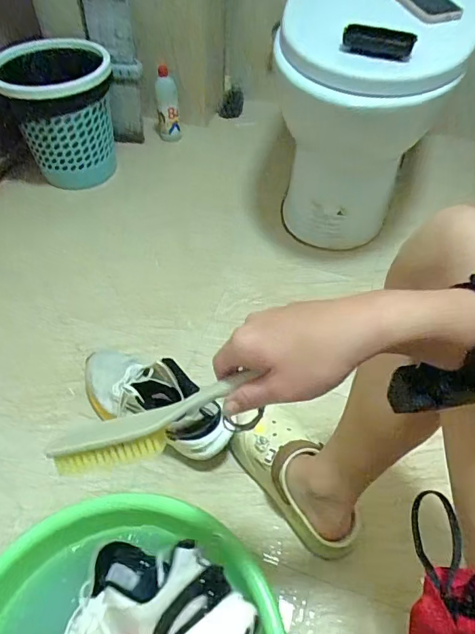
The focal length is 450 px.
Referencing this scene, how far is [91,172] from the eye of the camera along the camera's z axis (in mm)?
1112

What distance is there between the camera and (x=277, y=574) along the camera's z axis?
25.03 inches

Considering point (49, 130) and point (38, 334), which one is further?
point (49, 130)

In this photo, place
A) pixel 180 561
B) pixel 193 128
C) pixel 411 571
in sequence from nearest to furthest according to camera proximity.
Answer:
pixel 180 561, pixel 411 571, pixel 193 128

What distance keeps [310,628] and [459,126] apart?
1.112 metres

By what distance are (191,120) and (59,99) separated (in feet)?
1.559

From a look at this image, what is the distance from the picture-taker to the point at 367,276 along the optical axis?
1.007m

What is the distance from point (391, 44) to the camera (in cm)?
69.1

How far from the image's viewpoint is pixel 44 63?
3.496 ft

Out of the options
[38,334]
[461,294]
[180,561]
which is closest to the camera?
[461,294]

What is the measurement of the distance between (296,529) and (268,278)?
1.715 feet

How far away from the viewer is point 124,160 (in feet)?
4.286

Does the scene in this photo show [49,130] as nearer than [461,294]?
No

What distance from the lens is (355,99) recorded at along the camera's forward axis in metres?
0.680

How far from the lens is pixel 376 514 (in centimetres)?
68.1

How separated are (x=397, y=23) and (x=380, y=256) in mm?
466

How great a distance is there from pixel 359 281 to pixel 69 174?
74.1 cm

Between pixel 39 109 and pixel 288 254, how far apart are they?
62.3cm

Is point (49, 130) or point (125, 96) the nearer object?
point (49, 130)

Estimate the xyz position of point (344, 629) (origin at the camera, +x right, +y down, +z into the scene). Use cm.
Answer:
(13.9, 40.6, 59.1)

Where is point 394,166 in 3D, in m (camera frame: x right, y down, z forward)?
(0.311, -0.298, 0.900)

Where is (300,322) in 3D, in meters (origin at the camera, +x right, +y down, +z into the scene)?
(0.041, 0.003, 0.296)

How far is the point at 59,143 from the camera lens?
3.409ft
